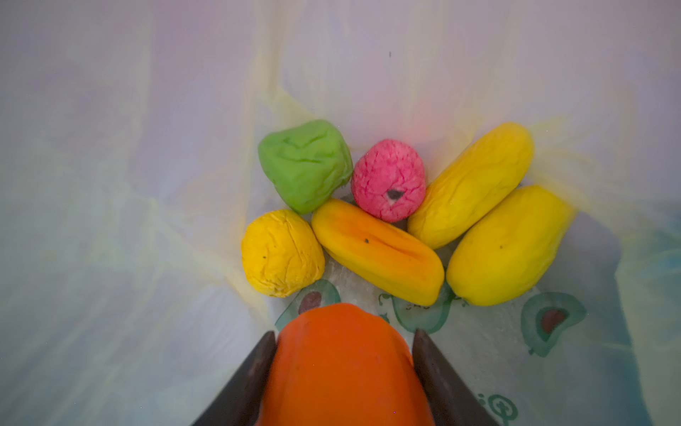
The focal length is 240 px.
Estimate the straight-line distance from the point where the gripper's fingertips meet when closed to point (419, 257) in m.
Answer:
0.108

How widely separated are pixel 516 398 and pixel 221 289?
26.6cm

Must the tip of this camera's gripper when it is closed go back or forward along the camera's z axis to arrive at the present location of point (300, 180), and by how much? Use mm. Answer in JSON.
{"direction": "forward", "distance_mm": 94}

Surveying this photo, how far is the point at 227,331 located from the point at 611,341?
0.320m

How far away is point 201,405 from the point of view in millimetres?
205

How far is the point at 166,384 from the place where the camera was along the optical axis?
21.5 centimetres

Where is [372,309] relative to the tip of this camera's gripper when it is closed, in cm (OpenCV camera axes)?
(2.8, 3.4, 11.9)

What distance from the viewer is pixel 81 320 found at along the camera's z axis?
0.248m

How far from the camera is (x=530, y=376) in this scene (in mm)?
183

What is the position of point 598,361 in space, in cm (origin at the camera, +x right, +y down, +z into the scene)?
(19.5, 11.0, 18.2)

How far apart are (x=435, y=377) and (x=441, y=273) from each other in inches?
4.83

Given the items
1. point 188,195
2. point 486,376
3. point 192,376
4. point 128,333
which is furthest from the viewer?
point 188,195

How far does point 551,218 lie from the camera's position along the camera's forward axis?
0.177 metres

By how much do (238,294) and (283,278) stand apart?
87 millimetres

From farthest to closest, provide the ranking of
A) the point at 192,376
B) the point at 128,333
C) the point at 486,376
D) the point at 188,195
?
the point at 188,195 → the point at 128,333 → the point at 192,376 → the point at 486,376

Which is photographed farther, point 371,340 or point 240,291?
point 240,291

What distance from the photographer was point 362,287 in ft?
0.725

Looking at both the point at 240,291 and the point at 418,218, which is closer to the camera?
the point at 418,218

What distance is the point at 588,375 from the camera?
0.180 m

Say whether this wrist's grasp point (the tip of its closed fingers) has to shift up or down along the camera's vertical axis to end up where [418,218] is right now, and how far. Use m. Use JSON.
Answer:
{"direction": "up", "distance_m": 0.042}

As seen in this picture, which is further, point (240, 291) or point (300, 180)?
point (240, 291)

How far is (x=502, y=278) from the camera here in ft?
0.564

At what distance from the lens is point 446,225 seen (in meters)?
0.193

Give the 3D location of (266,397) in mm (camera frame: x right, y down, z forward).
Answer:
(-23, 53, 71)

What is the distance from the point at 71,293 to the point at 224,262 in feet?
0.577

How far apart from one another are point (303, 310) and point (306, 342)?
15.5 cm

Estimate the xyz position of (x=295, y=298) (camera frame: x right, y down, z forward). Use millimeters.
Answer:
(-45, 81, 228)
